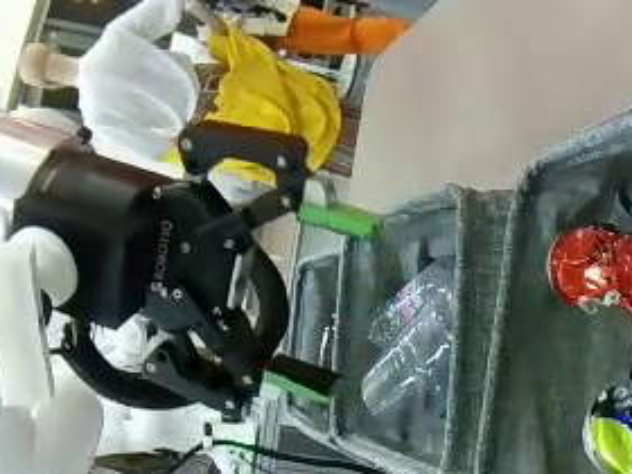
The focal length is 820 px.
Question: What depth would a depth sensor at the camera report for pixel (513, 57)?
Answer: 76.6 cm

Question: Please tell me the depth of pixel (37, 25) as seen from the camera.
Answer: 451.6 cm

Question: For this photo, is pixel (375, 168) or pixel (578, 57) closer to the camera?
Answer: Pixel (578, 57)

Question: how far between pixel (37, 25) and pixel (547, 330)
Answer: 457.9 cm

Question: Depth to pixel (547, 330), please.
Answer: 51.2 cm

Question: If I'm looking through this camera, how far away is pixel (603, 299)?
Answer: 44.8 cm

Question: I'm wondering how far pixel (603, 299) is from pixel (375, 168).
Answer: 76.8 cm

